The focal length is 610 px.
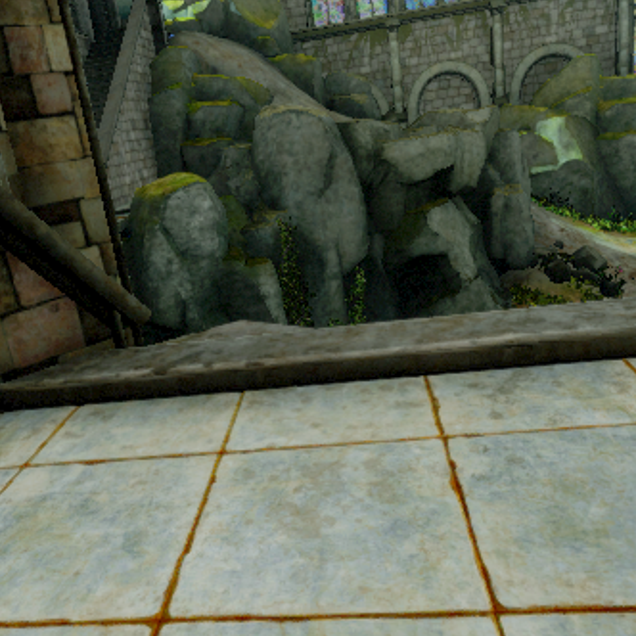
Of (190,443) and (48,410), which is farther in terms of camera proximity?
(48,410)

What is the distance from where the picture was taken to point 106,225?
6888 mm

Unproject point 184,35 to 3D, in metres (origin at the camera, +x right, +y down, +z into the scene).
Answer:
(-5.69, -11.90, 25.30)

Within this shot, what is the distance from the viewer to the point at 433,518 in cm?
290

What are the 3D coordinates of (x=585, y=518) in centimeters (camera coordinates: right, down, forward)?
(115, 87, 280)

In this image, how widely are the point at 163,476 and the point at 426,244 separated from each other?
16.4 metres

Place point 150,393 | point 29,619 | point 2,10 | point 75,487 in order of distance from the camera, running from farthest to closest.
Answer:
1. point 2,10
2. point 150,393
3. point 75,487
4. point 29,619

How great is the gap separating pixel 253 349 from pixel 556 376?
2098 mm

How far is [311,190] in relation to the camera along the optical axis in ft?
60.4

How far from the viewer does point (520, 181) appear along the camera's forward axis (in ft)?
73.8

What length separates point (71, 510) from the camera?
10.6ft

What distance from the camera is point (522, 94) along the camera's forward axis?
31.5m

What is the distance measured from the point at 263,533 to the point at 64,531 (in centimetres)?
107

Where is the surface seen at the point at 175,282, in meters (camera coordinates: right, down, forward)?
(-3.89, -0.96, 16.18)

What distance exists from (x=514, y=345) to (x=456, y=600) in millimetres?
2161

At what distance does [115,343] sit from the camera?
513 centimetres

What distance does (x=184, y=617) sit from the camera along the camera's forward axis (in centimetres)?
244

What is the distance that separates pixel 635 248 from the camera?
25.2 metres

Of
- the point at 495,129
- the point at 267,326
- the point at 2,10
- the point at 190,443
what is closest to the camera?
the point at 190,443

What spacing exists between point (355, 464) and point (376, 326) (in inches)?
63.0

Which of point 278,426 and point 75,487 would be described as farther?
point 278,426

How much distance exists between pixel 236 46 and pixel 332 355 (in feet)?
83.6

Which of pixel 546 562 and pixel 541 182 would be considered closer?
pixel 546 562
